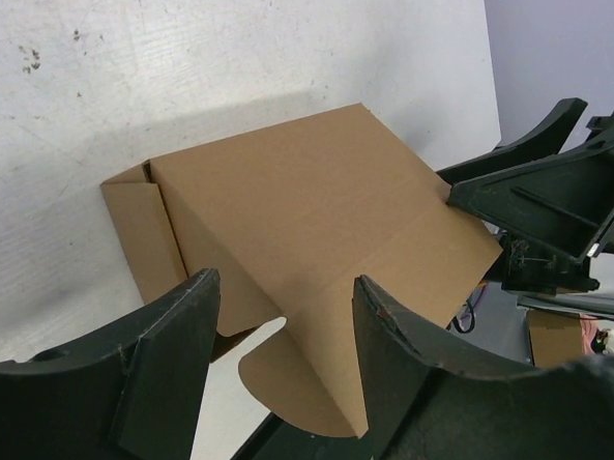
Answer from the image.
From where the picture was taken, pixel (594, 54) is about 60.3 cm away.
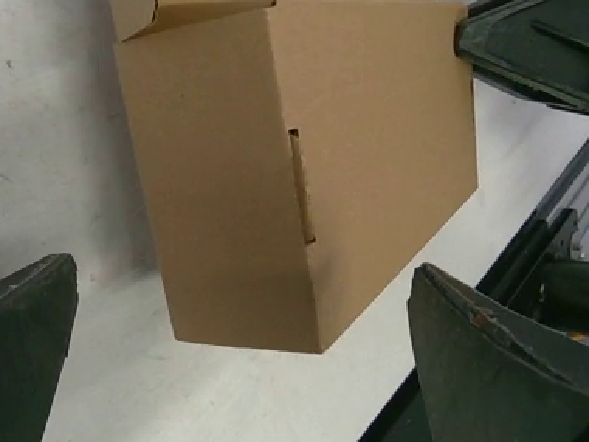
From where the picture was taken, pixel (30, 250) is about 18.4 cm away.
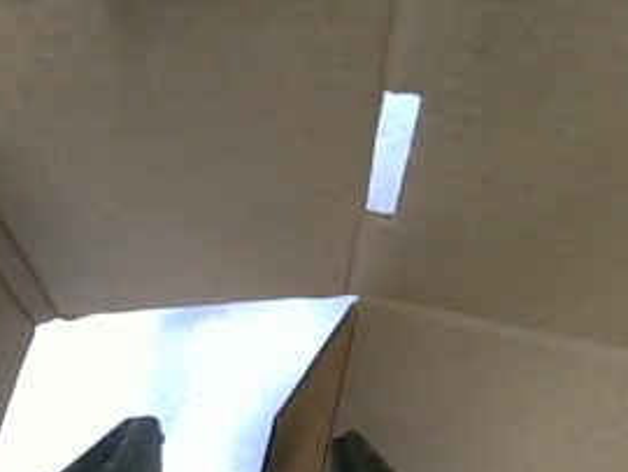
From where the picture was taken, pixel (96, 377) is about 20.3 cm away.
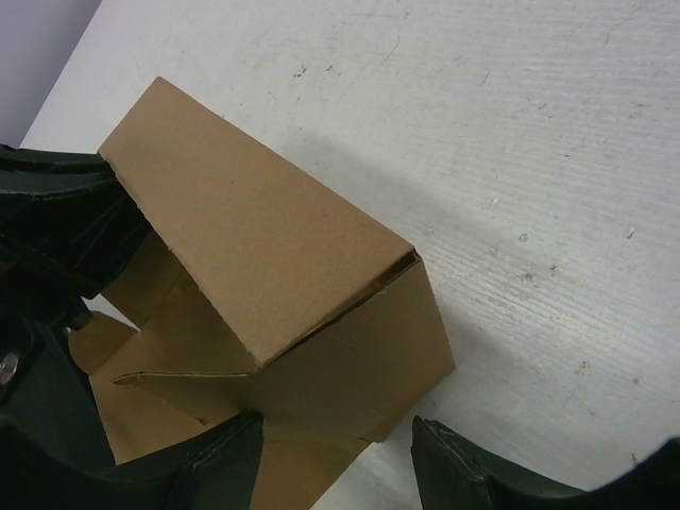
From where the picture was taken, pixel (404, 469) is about 16.7 cm away.
